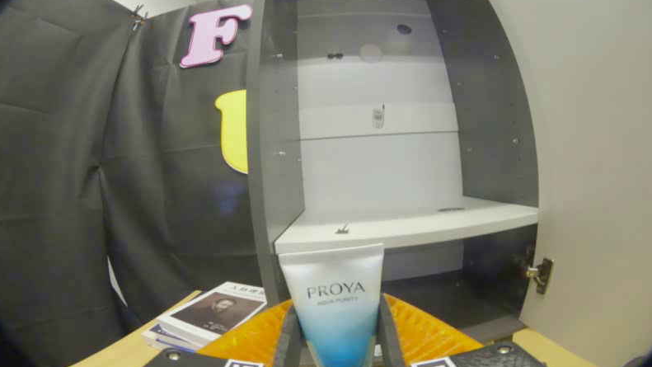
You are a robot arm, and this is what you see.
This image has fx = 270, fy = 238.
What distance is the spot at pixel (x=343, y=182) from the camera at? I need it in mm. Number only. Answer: 591
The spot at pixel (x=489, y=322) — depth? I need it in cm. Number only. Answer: 30.7
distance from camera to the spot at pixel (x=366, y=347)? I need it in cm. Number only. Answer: 11.9
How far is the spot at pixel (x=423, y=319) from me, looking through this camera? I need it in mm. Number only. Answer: 104
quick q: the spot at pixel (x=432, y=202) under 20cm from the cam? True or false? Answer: False.
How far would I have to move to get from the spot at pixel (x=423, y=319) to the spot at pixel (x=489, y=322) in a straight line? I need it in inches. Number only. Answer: 13.6
